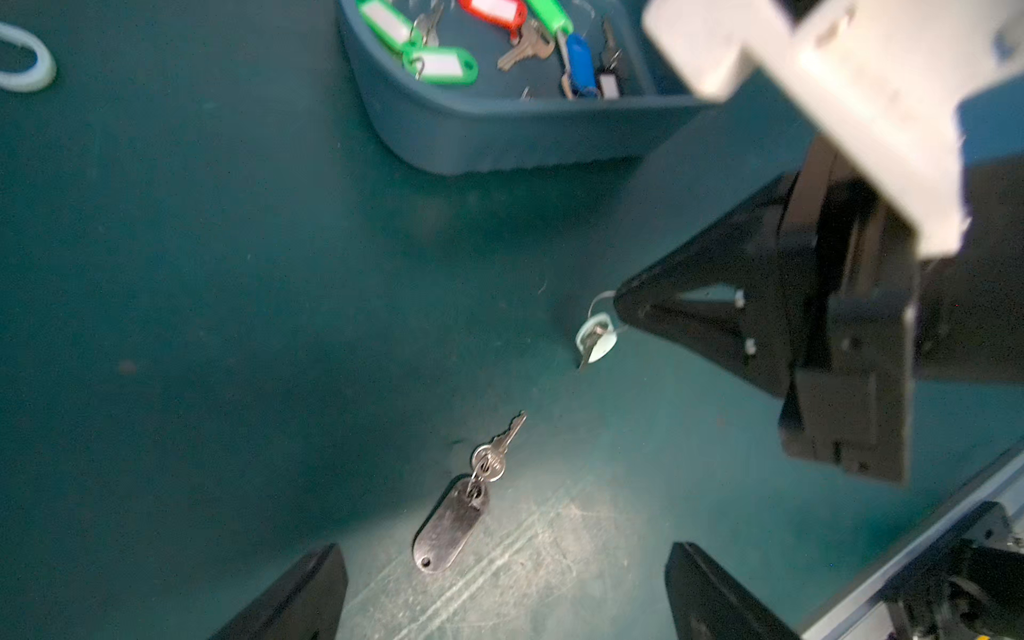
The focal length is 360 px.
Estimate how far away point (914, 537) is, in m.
0.300
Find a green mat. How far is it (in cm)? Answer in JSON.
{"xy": [166, 333], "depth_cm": 15.7}
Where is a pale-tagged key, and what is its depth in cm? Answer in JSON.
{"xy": [596, 338], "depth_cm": 21.1}
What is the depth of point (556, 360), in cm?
21.6
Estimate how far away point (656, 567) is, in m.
0.216
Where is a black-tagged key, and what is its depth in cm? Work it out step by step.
Location: (451, 524)
Edge pixels: (453, 478), (489, 501)
Size in the image = sqrt((489 - 453)**2 + (501 - 478)**2) = 43 px
Real size ~ 2.3 cm
Distance = focal length * real size / size in the image = 360 * 2.3 / 43 = 19.3 cm
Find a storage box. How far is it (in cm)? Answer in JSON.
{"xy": [497, 132], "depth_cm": 17.1}
